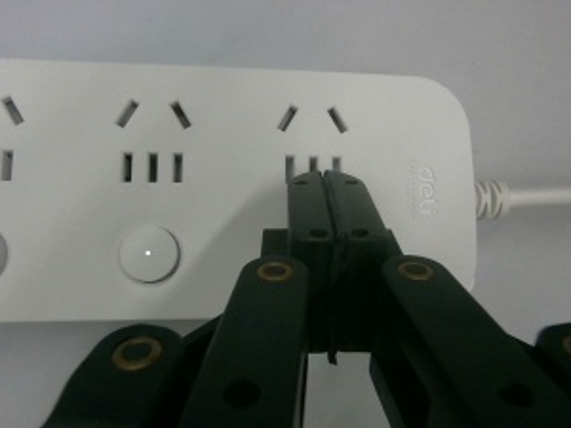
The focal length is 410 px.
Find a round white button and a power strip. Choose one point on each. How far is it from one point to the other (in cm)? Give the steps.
Round white button: at (149, 248), depth ≈ 10.5 cm
Power strip: at (90, 175), depth ≈ 10.5 cm
Difference in the image plane ≈ 2.4 cm
Depth difference = 10.5 − 10.5 = 0.0 cm
Straight-line distance = √(difference in the image plane² + depth difference²) = √(2.4² + 0.0²) = 2.4 cm
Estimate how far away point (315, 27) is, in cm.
14.8
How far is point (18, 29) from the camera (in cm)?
13.7
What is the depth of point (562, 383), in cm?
5.6
